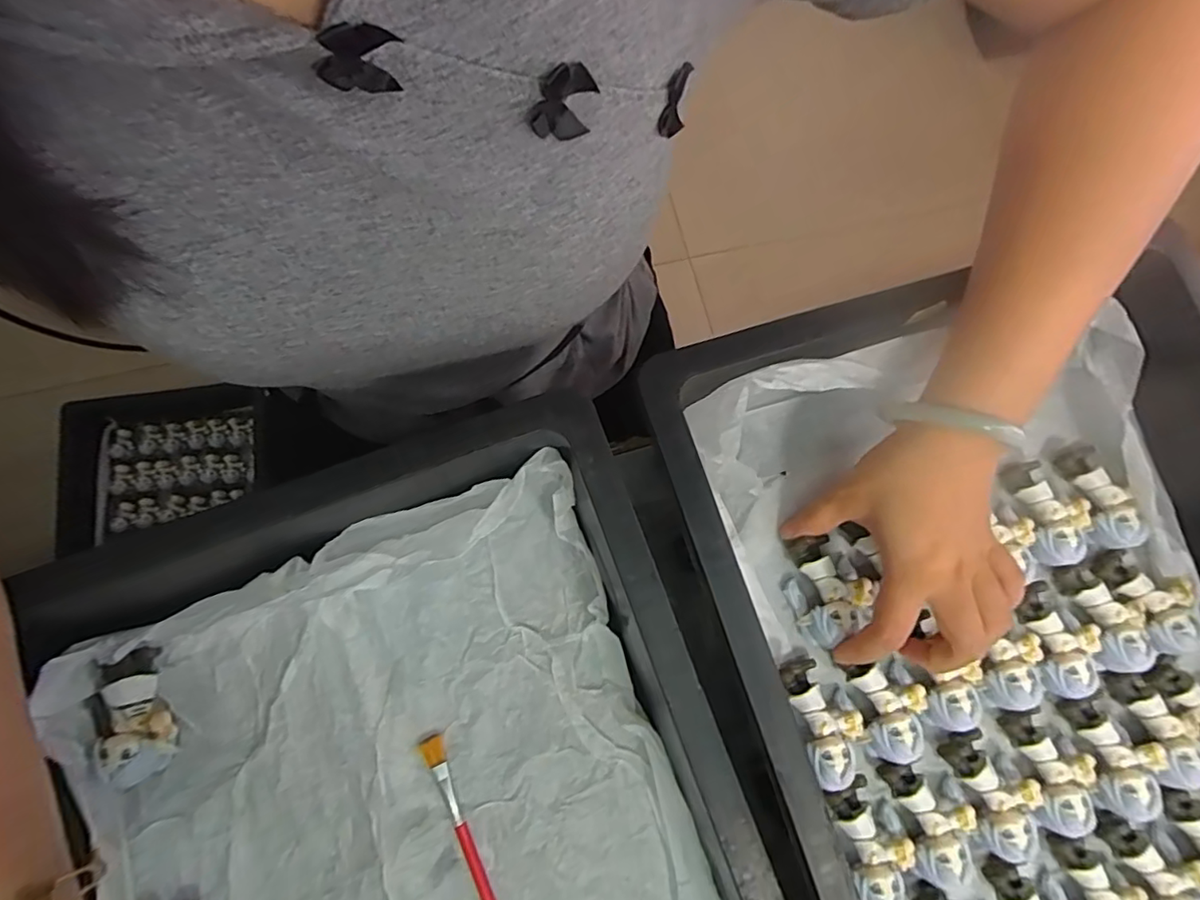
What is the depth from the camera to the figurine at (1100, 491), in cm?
34.6
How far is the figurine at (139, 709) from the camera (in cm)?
28.4
